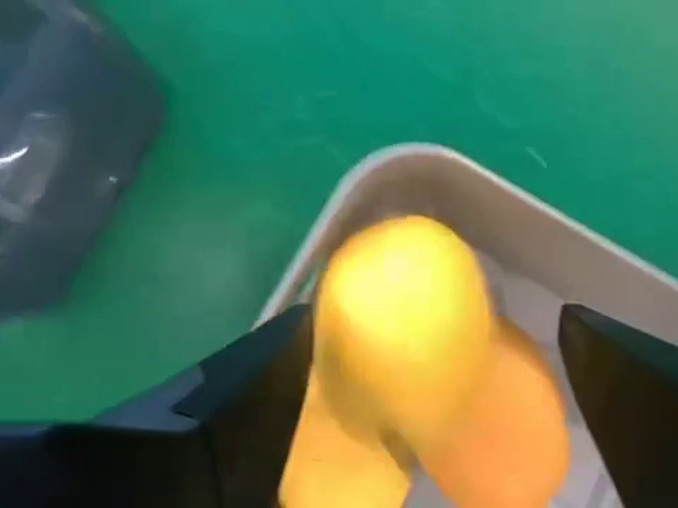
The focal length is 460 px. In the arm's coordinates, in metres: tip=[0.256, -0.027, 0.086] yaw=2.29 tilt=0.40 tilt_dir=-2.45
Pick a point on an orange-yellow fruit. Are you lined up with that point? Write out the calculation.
Orange-yellow fruit: pixel (520, 422)
Where the gripper would land: (449, 329)
Offset right in the picture ≈ 0.031 m
Offset up in the picture ≈ -0.039 m
Picture right, in the arm's axes = (cos(yaw), sin(yaw)) = (cos(2.29), sin(2.29)) = (-0.659, 0.752)
Picture up, in the arm's axes = (-sin(yaw), cos(yaw)) = (-0.752, -0.659)
Move = offset right * picture right + offset up * picture up = 0.031 * (-0.659, 0.752) + (-0.039) * (-0.752, -0.659) = (0.009, 0.049) m
New position = tip + move = (0.256, -0.027) + (0.009, 0.049) = (0.265, 0.022) m
Length of the move = sqrt(0.009^2 + 0.049^2) = 0.050 m
Lined up (within 0.02 m)? 0.050 >= 0.02, so no
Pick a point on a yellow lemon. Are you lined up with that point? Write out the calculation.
Yellow lemon: pixel (404, 332)
Where the gripper would land: (449, 329)
Offset right in the picture ≈ -0.011 m
Offset up in the picture ≈ 0.000 m
Picture right, in the arm's axes = (cos(yaw), sin(yaw)) = (cos(2.29), sin(2.29)) = (-0.659, 0.752)
Picture up, in the arm's axes = (-sin(yaw), cos(yaw)) = (-0.752, -0.659)
Move = offset right * picture right + offset up * picture up = -0.011 * (-0.659, 0.752) + 0.000 * (-0.752, -0.659) = (0.007, -0.008) m
New position = tip + move = (0.256, -0.027) + (0.007, -0.008) = (0.263, -0.035) m
Length of the move = sqrt(0.007^2 + (-0.008)^2) = 0.011 m
Lined up (within 0.02 m)? 0.011 < 0.02, so yes
